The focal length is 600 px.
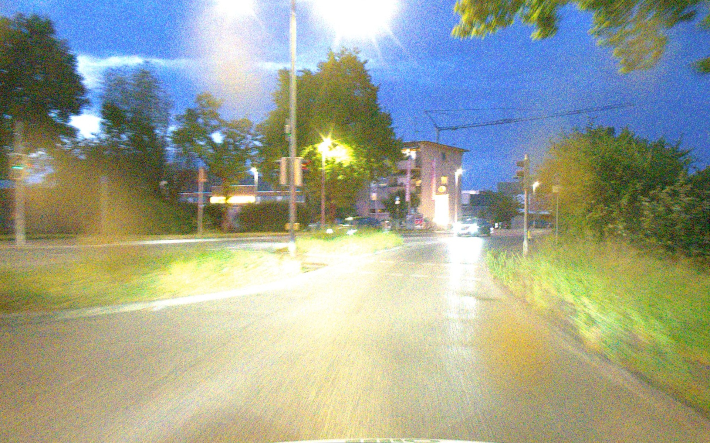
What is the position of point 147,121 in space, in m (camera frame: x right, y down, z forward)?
(-13.28, -5.75, 37.16)

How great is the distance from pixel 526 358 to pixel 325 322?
297cm

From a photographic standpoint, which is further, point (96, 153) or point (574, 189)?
point (96, 153)

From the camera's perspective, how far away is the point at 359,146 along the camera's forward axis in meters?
40.7

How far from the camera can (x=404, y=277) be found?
1458cm

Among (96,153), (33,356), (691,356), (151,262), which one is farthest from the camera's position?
(96,153)

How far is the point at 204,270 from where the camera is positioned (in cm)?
1104

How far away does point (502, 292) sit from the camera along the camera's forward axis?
12.7m

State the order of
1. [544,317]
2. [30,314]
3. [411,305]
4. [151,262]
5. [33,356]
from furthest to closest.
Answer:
[151,262] → [411,305] → [544,317] → [30,314] → [33,356]

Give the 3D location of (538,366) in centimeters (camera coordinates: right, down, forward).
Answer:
(185, 148, 622)

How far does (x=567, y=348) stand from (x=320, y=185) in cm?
3633

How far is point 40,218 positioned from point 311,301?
98.0 feet

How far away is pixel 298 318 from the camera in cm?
860

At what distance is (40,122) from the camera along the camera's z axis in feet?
98.8

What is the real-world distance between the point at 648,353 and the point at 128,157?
3480 cm

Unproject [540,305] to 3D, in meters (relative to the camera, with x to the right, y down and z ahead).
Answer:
(2.94, 1.37, 9.76)

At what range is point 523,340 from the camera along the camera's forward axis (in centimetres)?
755

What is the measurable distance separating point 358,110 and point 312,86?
4.04 meters

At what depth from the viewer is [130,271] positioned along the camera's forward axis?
1050 cm

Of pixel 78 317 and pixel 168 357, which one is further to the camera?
pixel 78 317

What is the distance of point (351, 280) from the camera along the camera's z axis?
1377 centimetres

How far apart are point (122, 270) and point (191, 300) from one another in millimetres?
1394
